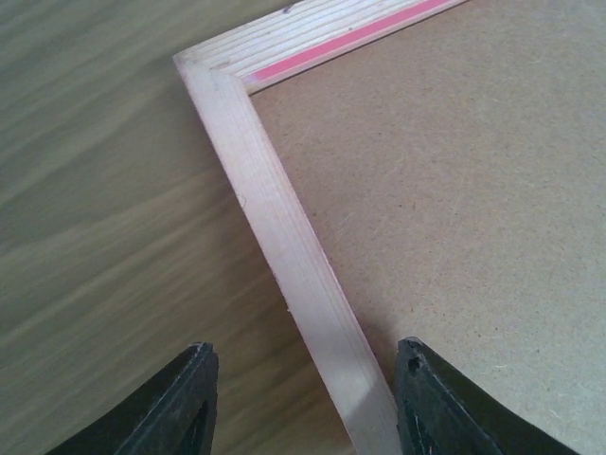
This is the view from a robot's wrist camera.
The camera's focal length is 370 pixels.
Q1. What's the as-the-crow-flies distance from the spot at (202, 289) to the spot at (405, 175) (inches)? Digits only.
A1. 2.8

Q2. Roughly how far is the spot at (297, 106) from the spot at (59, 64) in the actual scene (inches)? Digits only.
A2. 3.0

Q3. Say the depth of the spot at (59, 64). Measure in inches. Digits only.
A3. 4.6

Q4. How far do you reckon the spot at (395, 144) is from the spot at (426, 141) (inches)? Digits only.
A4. 0.4

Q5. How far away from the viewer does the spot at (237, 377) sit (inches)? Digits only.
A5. 4.2

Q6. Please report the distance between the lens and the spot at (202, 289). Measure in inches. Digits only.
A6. 4.4

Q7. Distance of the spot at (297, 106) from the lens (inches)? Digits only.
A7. 4.6

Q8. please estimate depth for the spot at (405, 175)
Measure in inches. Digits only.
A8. 4.6

